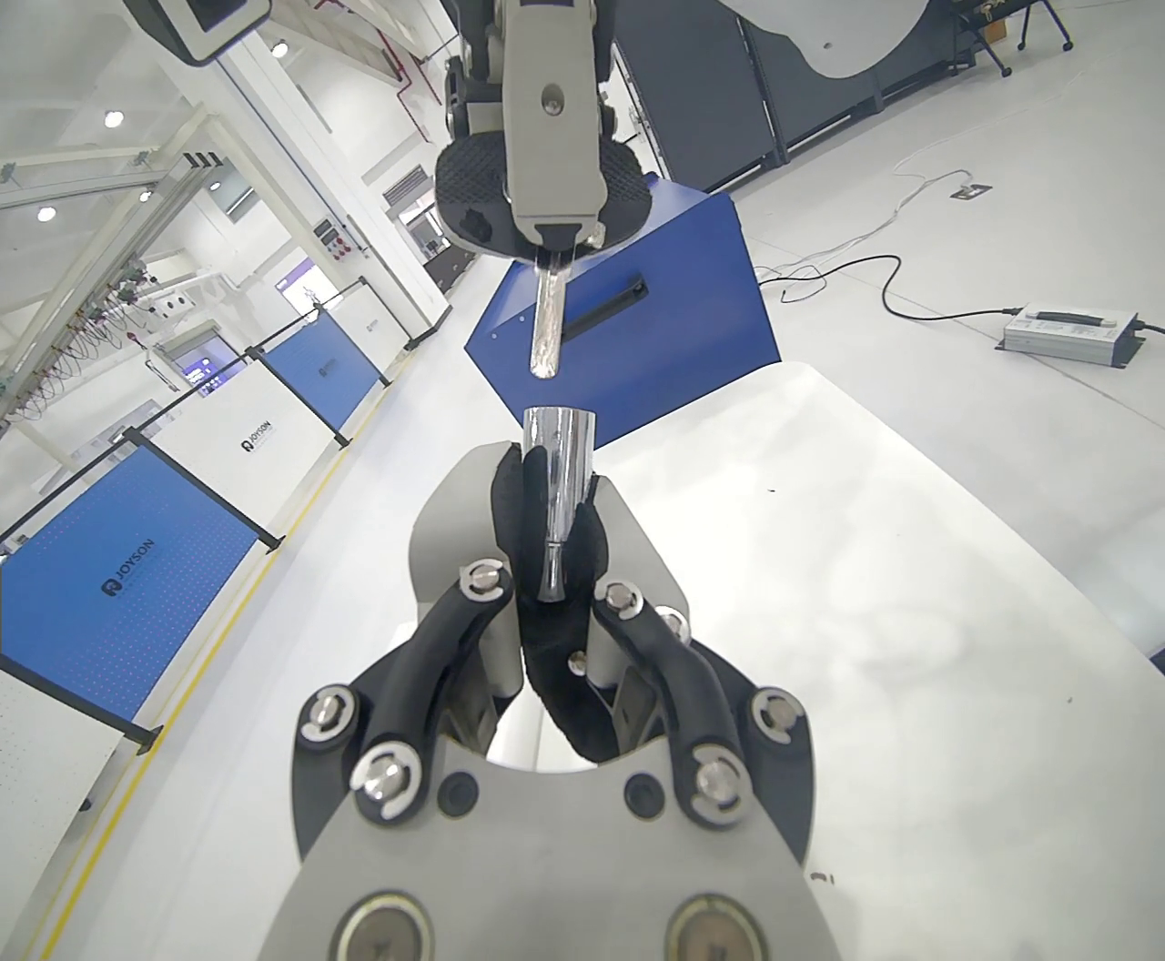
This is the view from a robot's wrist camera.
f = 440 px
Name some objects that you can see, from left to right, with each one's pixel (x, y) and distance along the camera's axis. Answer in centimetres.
- blue barrier panel: [98, 603]; 213.5 cm
- white barrier panel: [250, 440]; 341.4 cm
- blue barrier panel: [319, 360]; 454.1 cm
- white barrier panel: [360, 313]; 558.2 cm
- dark gray cabinet: [445, 268]; 719.0 cm
- blue box: [657, 321]; 61.2 cm
- dark gray cabinet: [723, 97]; 315.5 cm

